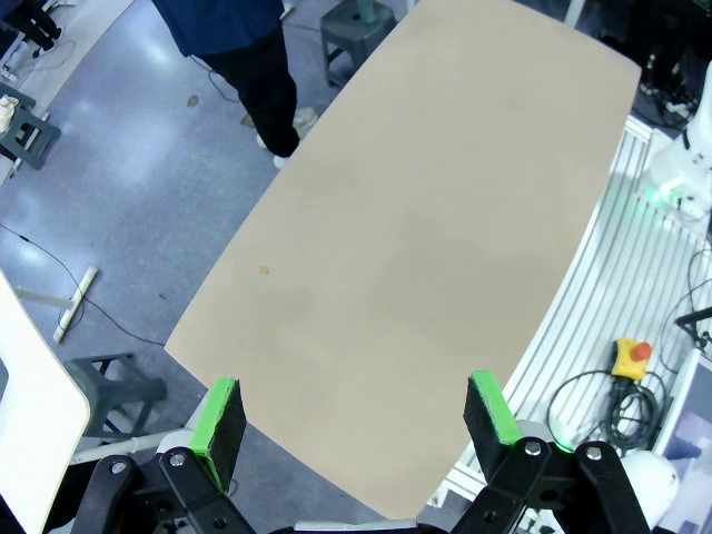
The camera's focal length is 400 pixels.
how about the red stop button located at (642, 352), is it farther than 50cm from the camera yes
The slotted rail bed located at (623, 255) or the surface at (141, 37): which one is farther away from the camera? The surface at (141, 37) lies farther out.
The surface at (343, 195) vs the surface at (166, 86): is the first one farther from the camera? no
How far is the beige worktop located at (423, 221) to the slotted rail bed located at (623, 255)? Close to 51.1cm.
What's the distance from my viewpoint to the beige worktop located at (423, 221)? 75.0cm.
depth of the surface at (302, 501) It's 149.9cm away.
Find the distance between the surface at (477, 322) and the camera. I'd say 69.4cm.
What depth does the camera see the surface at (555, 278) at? About 68.9cm.
